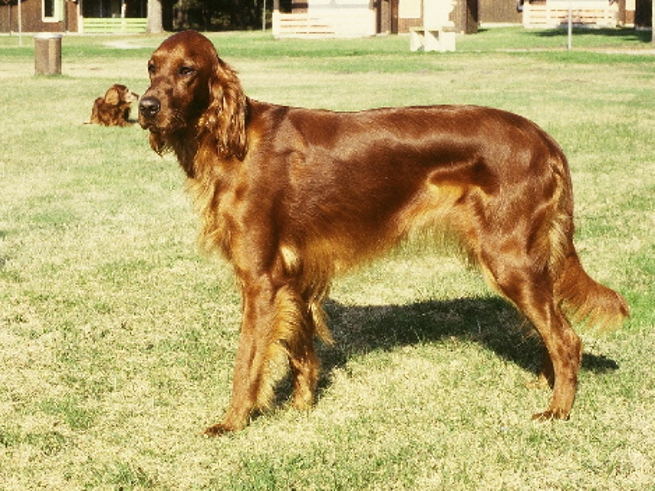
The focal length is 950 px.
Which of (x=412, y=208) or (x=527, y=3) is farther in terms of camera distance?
(x=527, y=3)

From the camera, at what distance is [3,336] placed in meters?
5.23

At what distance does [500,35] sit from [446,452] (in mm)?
43288

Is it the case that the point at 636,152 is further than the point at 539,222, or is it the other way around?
the point at 636,152

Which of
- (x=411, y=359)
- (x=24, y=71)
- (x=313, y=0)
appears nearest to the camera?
(x=411, y=359)

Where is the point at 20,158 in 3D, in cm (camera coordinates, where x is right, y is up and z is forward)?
(-362, 103, 1118)

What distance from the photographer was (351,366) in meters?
4.84

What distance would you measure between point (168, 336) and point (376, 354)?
3.85 feet

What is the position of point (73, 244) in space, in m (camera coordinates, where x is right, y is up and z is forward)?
(-1.92, 0.01, 7.14)

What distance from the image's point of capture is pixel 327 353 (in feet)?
16.6

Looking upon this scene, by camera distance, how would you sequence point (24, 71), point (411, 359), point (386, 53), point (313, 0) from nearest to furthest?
point (411, 359), point (24, 71), point (386, 53), point (313, 0)

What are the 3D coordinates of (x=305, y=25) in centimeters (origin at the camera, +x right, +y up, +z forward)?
(-111, 1095, 4727)

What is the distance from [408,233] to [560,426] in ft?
3.45

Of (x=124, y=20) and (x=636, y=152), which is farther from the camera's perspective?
(x=124, y=20)

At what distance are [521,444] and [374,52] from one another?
2913 cm

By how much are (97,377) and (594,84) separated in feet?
54.7

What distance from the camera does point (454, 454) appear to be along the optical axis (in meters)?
3.80

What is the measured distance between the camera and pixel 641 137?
12134 millimetres

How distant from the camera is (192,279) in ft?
20.7

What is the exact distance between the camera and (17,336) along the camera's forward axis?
206 inches

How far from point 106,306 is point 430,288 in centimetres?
206

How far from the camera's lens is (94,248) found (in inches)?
277

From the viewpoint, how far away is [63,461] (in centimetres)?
376
